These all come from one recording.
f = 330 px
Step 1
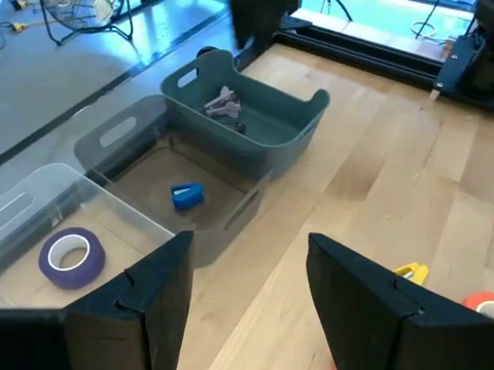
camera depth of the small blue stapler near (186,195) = 0.397 metres.
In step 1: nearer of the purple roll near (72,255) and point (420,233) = The purple roll near (72,255).
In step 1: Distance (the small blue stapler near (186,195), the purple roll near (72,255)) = 0.144 metres.
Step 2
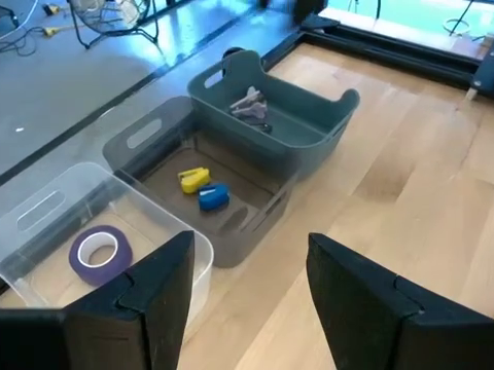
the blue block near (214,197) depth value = 0.401 metres.
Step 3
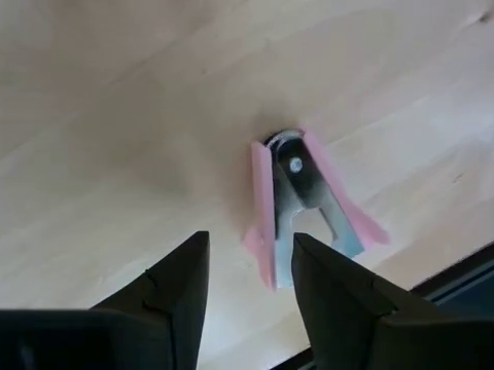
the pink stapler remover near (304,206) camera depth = 0.114 metres.
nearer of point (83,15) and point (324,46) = Point (83,15).
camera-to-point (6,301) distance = 0.114 metres.
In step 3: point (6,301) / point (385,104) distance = 0.156 metres.
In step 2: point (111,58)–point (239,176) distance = 2.236 metres.
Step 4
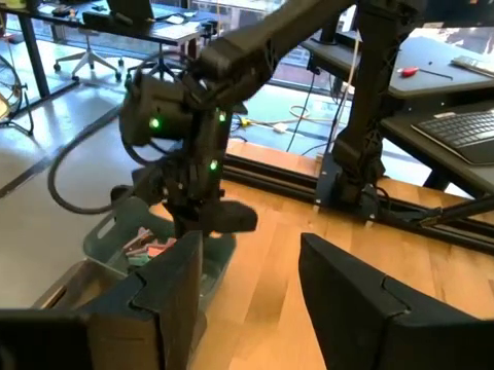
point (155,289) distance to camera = 0.065 metres.
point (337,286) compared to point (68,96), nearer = Point (337,286).
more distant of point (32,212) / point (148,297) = Point (32,212).
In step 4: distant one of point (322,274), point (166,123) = Point (166,123).
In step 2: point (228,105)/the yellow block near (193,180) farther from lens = Point (228,105).
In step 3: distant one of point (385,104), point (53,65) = Point (385,104).
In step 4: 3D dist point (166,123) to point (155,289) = 0.307 metres.
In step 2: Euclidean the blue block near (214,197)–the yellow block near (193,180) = 0.040 metres.
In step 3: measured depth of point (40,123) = 0.086 metres.
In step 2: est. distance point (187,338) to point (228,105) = 0.349 metres.
